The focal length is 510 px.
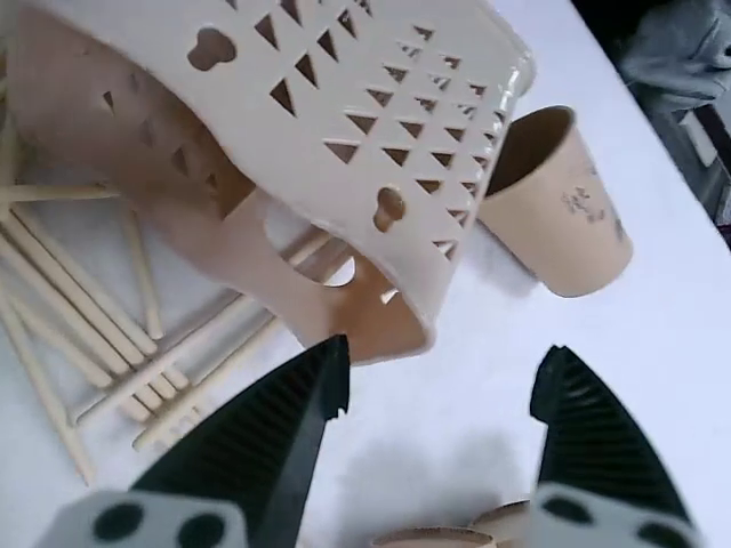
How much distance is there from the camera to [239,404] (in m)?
0.103

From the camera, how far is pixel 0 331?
0.171 metres

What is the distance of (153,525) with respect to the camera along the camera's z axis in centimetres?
7.1

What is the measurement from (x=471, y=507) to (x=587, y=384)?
174mm

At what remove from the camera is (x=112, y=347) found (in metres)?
0.186

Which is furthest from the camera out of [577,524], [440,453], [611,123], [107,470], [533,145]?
[611,123]

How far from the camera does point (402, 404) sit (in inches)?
9.66

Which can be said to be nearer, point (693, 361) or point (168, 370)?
point (168, 370)

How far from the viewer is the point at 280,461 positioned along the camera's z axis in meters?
0.090

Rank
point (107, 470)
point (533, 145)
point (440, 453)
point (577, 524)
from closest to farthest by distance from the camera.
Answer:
point (577, 524)
point (107, 470)
point (440, 453)
point (533, 145)

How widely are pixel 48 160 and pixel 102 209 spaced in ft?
0.079

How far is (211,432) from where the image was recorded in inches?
3.73

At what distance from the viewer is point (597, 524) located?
0.072 metres

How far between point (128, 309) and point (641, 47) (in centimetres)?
62.9

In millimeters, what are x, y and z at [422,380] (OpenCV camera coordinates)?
(22, 52, 253)

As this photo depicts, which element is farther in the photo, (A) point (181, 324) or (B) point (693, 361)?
(B) point (693, 361)

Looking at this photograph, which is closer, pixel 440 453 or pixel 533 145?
pixel 440 453

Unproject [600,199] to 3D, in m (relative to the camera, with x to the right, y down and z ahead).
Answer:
(0.116, -0.039, 0.269)

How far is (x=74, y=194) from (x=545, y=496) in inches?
7.31

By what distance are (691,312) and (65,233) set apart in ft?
1.317

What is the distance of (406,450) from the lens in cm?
24.2

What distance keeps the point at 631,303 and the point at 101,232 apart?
0.317 metres

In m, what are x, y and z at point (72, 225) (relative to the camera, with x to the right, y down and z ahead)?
(-0.110, -0.018, 0.186)
